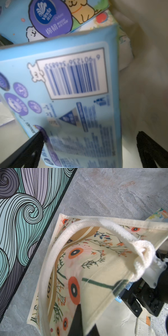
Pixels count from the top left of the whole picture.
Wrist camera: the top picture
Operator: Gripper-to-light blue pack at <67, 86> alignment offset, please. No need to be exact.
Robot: 2 cm left, 6 cm up.
